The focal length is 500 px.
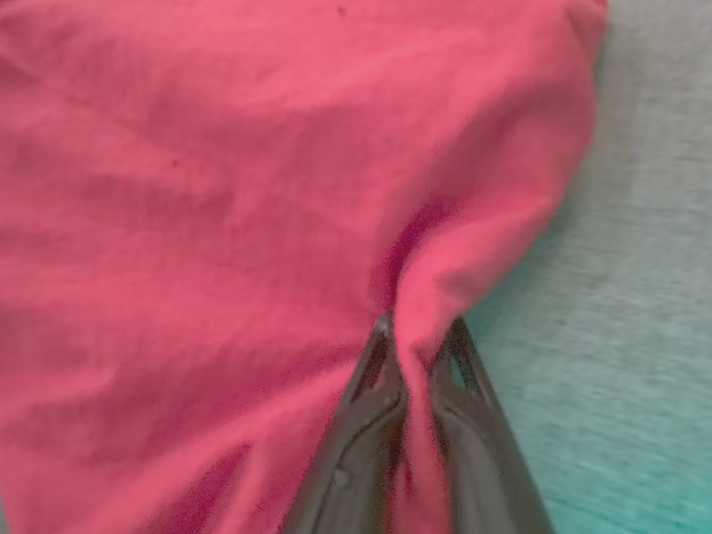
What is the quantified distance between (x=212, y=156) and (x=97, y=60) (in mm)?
38

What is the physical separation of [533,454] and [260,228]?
0.070 meters

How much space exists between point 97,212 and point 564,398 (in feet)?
0.348

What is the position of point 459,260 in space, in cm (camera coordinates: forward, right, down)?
(8.8, 1.8, -0.1)

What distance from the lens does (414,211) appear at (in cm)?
9.4

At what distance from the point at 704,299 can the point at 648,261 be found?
0.040ft

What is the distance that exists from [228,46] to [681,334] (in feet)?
0.360

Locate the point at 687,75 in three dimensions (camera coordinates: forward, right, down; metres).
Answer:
(0.109, 0.077, -0.045)

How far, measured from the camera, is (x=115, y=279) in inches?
4.47

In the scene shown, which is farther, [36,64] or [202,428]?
[36,64]

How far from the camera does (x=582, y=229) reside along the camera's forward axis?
10.1 cm

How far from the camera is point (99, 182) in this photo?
0.119 m

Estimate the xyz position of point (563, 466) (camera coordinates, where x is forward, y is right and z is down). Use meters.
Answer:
(0.083, 0.036, 0.035)

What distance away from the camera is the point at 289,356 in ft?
0.330

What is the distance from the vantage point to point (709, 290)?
0.280ft

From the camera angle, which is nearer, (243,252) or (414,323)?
(414,323)

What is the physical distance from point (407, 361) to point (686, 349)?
5.0 centimetres

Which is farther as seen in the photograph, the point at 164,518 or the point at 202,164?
the point at 202,164

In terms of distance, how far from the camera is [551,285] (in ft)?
0.323

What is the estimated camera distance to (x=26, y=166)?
0.400 feet

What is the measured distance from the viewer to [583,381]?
8.8 cm
